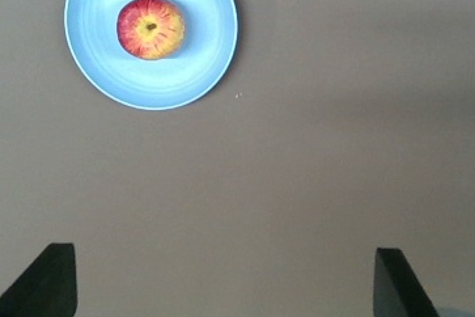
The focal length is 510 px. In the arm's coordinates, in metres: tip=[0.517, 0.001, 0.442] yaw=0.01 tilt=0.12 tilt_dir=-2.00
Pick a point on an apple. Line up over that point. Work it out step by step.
Apple: pixel (152, 26)
Where the gripper would land: (269, 62)
Gap right in the image ≈ -0.120 m
Gap up in the image ≈ 0.050 m
Image right, in the arm's axes = (cos(yaw), sin(yaw)) = (cos(0.01), sin(0.01)) = (1.000, 0.010)
Image up, in the arm's axes = (-sin(yaw), cos(yaw)) = (-0.010, 1.000)
Move = gap right * image right + gap up * image up = -0.120 * (1.000, 0.010) + 0.050 * (-0.010, 1.000) = (-0.120, 0.049) m
New position = tip + move = (0.517, 0.001) + (-0.120, 0.049) = (0.397, 0.050) m
Length of the move = sqrt((-0.120)^2 + 0.049^2) = 0.130 m
Already lined up (within 0.02 m)? 0.130 >= 0.02, so no
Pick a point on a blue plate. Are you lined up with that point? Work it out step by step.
Blue plate: pixel (193, 64)
Where the gripper would land: (269, 62)
Gap right in the image ≈ -0.089 m
Gap up in the image ≈ 0.000 m
Image right, in the arm's axes = (cos(yaw), sin(yaw)) = (cos(0.01), sin(0.01)) = (1.000, 0.010)
Image up, in the arm's axes = (-sin(yaw), cos(yaw)) = (-0.010, 1.000)
Move = gap right * image right + gap up * image up = -0.089 * (1.000, 0.010) + 0.000 * (-0.010, 1.000) = (-0.089, -0.001) m
New position = tip + move = (0.517, 0.001) + (-0.089, -0.001) = (0.428, 0.000) m
Length of the move = sqrt((-0.089)^2 + (-0.001)^2) = 0.089 m
Lined up (within 0.02 m)? 0.089 >= 0.02, so no
